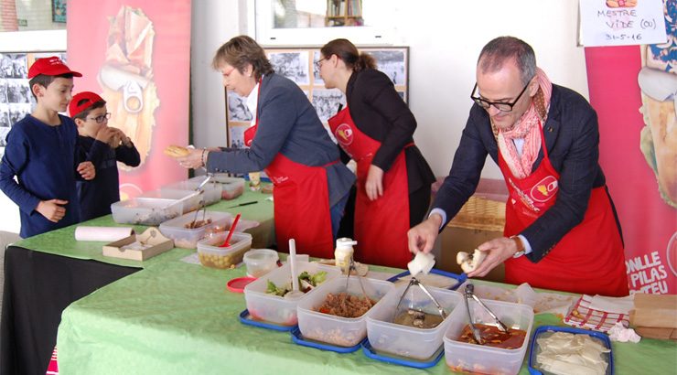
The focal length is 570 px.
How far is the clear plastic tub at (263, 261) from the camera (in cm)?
201.4
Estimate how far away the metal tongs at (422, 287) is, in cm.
160.2
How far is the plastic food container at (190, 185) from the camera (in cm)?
325.0
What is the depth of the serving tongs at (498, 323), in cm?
151.1
